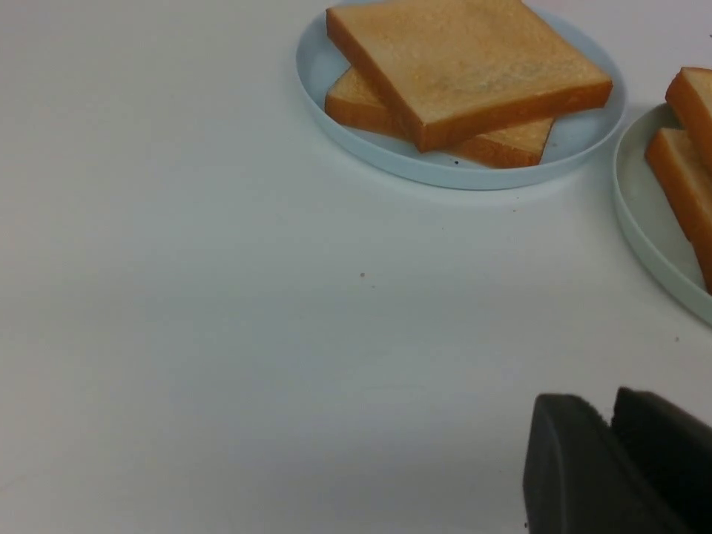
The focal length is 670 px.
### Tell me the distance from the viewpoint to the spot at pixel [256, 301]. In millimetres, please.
278 mm from the camera.

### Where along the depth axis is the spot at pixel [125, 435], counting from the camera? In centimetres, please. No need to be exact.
It's roughly 23 cm from the lens.

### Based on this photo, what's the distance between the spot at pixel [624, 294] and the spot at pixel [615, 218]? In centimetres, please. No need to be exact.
Roughly 5 cm in a straight line.

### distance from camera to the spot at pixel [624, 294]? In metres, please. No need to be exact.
Roughly 0.30 m.

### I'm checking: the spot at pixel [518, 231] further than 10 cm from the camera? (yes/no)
Yes

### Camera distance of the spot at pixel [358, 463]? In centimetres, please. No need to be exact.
Looks like 23 cm.

